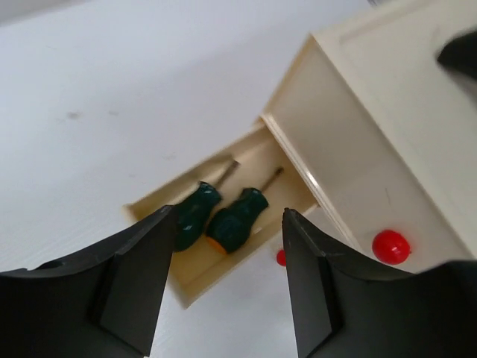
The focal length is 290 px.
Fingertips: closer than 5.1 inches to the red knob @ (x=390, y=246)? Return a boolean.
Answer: True
